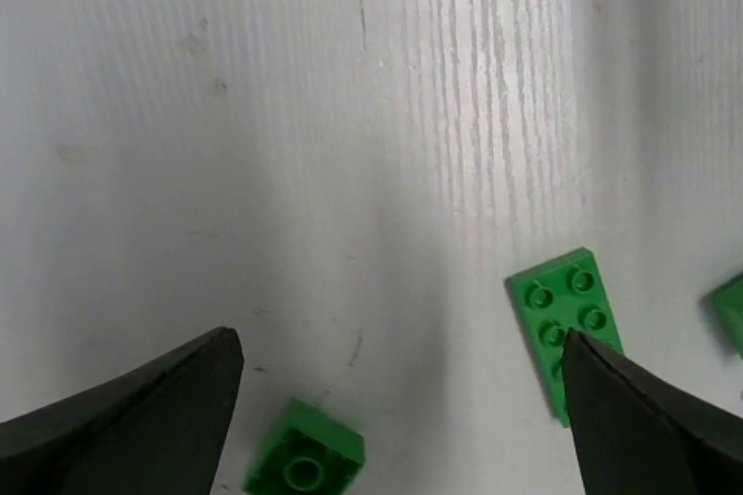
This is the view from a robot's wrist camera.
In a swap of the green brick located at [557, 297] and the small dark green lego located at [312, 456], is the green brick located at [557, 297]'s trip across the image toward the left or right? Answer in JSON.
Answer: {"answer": "left"}
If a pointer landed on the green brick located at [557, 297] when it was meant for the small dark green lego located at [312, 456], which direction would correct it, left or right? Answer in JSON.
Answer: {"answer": "left"}
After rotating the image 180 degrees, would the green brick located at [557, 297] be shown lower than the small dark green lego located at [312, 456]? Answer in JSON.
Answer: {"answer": "yes"}
